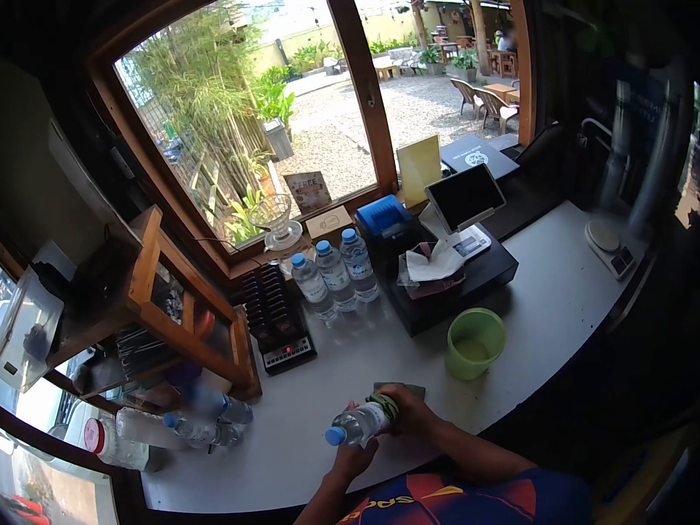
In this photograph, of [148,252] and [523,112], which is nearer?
[148,252]

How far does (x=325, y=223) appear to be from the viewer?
710 millimetres

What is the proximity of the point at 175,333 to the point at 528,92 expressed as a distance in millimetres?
1447

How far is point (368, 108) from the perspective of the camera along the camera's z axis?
71.9 cm

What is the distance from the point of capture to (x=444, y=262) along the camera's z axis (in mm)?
596

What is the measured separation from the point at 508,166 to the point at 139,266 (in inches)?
45.54

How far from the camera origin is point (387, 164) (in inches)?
33.98

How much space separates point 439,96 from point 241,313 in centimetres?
569.0

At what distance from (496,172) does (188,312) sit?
3.520 feet

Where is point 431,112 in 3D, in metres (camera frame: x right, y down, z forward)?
(1.452, -2.578, 4.010)

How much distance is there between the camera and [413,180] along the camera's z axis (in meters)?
0.752

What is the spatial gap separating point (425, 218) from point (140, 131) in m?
0.836

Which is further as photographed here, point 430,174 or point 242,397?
point 430,174

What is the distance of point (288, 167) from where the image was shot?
3.919 meters

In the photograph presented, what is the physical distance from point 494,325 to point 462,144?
2.931ft

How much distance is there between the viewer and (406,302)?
0.631 meters

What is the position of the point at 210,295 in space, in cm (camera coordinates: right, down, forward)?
(-38.1, 9.2, 66.4)

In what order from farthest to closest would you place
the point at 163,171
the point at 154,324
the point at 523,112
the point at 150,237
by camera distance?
1. the point at 523,112
2. the point at 163,171
3. the point at 150,237
4. the point at 154,324

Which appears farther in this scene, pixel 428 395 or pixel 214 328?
pixel 214 328

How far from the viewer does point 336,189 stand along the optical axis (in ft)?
10.416

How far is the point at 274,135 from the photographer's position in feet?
12.187

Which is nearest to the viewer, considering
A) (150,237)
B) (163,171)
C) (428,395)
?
(150,237)

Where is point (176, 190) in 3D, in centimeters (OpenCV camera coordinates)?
(-51.3, -21.3, 66.1)
